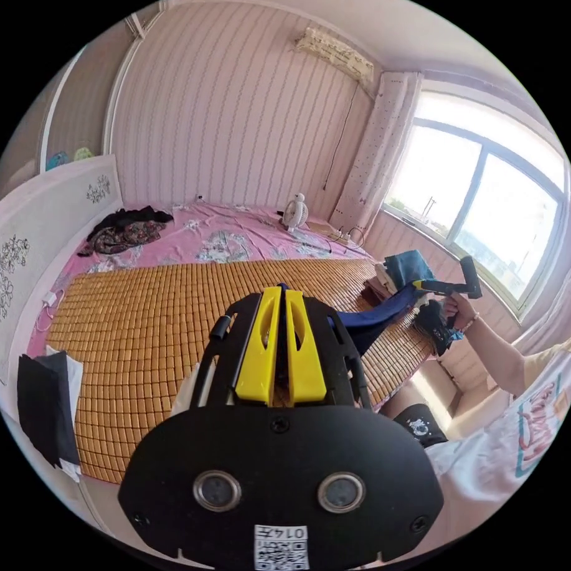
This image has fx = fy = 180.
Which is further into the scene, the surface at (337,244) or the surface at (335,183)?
surface at (335,183)
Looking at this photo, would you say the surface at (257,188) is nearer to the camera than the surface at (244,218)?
No.
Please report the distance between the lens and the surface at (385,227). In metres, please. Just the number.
1.66
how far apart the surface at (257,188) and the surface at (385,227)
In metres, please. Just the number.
1.41
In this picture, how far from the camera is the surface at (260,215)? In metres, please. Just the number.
1.44
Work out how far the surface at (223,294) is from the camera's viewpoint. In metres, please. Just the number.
0.65
